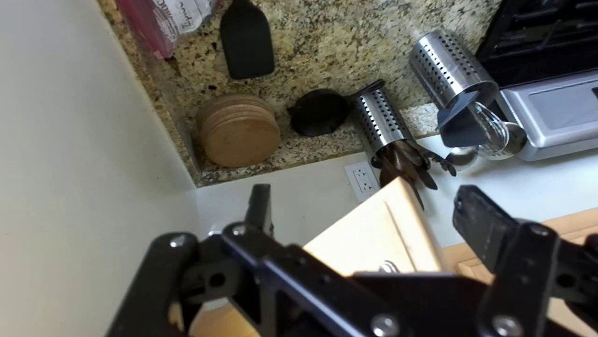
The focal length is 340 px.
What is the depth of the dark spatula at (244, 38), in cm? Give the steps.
Actual span ≈ 9.3 cm
Opposite edges: (222, 42), (270, 34)
Span in the image = √((270 − 222)² + (42 − 34)²) = 49 px
Distance = focal length × actual span / span in the image = 340 × 9.3 / 49 = 64.5 cm
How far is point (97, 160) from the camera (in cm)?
36.1
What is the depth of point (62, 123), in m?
0.308
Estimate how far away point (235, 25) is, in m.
0.644
